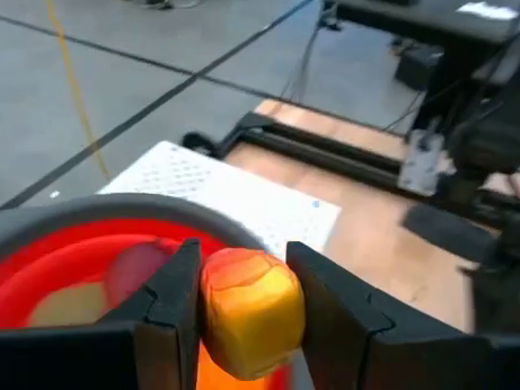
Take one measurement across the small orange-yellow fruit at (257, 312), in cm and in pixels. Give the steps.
True size ≈ 2.4 cm
Opposite edges: (204, 315), (303, 311)
Size in the image = sqrt((303 - 204)^2 + (315 - 311)^2) = 99 px
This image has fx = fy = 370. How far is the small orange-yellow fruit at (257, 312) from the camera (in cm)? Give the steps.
Depth = focal length * true size / size in the image = 370 * 2.4 / 99 = 9.0 cm
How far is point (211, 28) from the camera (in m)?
3.585
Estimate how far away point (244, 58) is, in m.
3.073
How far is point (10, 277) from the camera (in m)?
0.225
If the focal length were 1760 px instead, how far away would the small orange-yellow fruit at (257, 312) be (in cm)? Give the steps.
Depth = focal length * true size / size in the image = 1760 * 2.4 / 99 = 42.7 cm
